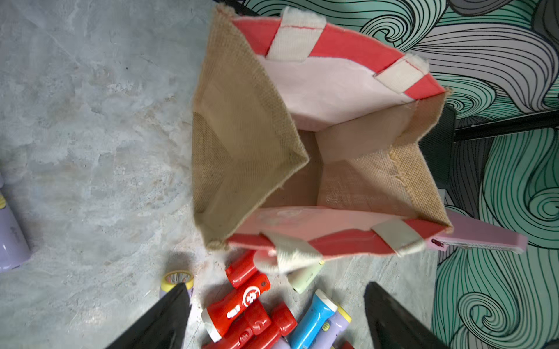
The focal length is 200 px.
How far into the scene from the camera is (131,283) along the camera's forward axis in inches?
11.49

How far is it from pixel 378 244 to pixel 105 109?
0.387 meters

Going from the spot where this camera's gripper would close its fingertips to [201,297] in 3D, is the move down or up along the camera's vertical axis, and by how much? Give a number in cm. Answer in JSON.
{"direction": "down", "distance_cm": 13.9}

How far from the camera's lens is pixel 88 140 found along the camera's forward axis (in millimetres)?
275

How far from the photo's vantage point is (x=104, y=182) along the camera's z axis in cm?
28.1

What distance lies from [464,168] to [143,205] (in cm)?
89.5

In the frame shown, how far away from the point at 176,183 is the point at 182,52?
0.670 ft

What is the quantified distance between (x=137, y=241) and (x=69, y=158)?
139 millimetres

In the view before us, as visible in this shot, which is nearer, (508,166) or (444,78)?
(444,78)

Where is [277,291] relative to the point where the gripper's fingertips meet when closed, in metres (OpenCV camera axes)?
(0.003, 0.159, 0.290)

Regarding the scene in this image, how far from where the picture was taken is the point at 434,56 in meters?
0.423

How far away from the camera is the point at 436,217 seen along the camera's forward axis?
8.40 inches

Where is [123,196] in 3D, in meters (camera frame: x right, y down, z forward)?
(-0.226, 0.025, 0.290)

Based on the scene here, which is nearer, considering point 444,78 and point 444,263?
point 444,78

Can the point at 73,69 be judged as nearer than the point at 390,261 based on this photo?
Yes

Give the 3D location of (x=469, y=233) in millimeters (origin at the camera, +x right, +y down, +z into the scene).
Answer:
(418, 112, 420)

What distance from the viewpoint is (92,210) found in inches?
10.86

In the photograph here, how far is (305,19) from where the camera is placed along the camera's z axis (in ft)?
0.453

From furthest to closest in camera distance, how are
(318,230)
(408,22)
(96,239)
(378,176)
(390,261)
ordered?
(390,261), (408,22), (96,239), (378,176), (318,230)

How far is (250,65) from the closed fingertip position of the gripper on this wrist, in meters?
0.125

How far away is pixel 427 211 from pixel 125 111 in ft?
1.381

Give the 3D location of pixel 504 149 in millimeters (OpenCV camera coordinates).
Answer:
(666, -79, 567)

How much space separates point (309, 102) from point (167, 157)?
0.764 feet

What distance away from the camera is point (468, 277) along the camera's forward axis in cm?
58.7

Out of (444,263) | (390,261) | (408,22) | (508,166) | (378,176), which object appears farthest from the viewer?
(444,263)

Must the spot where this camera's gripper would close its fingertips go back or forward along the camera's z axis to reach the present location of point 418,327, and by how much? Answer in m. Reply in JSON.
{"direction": "back", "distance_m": 0.031}

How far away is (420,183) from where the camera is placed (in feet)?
0.698
